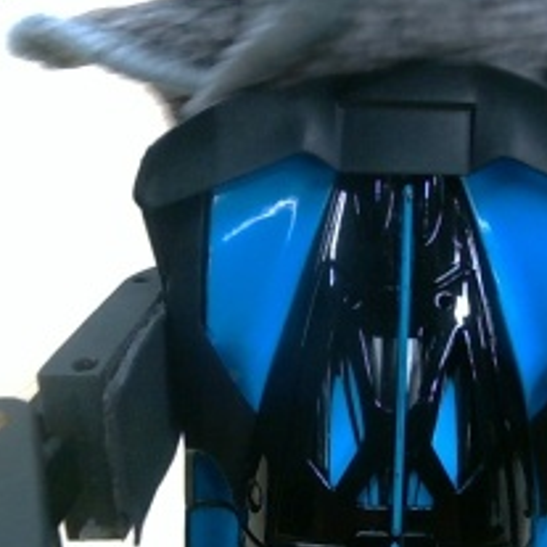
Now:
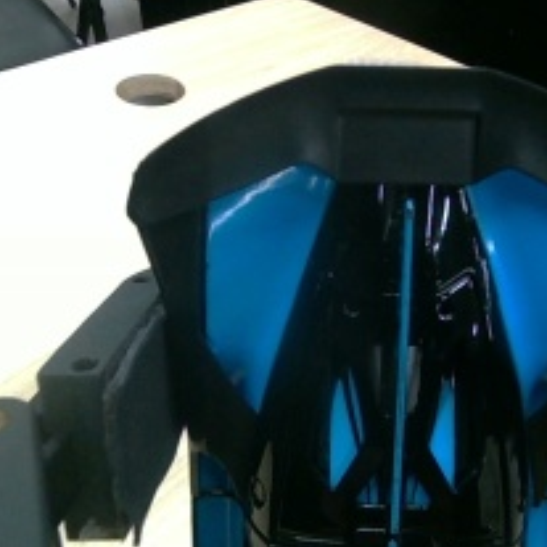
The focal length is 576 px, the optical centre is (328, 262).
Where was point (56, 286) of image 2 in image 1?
[13, 234]
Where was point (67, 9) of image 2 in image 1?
out of view
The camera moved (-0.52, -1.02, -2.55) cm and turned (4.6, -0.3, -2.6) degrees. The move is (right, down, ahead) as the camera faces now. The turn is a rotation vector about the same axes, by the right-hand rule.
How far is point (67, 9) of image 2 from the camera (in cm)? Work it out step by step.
Same point in image 1: out of view, so can't triangulate
Depth by eye ~ 168.6 cm
